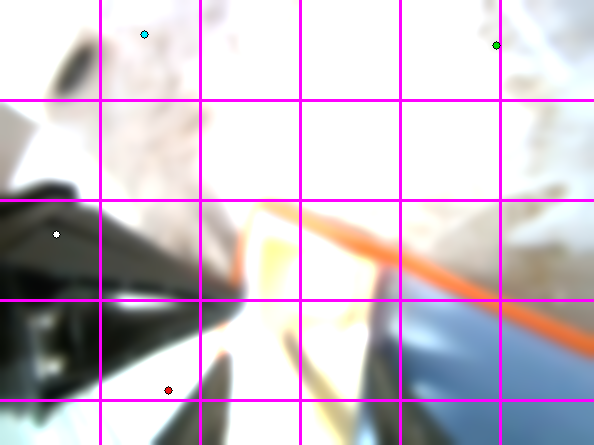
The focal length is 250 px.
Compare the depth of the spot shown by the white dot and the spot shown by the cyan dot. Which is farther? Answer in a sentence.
Of the spot shown by the white dot and the spot shown by the cyan dot, the one with the larger depth is the spot shown by the cyan dot.
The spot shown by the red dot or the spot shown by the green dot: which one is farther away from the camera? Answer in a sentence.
Out of the spot shown by the red dot and the spot shown by the green dot, the one further from the camera is the spot shown by the red dot.
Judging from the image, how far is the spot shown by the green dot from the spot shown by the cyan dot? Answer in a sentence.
The spot shown by the cyan dot lies at a distance from the spot shown by the green dot of about 7.9in.
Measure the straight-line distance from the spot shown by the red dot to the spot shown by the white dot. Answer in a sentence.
The actual distance between the spot shown by the red dot and the spot shown by the white dot is close to 5.0in.
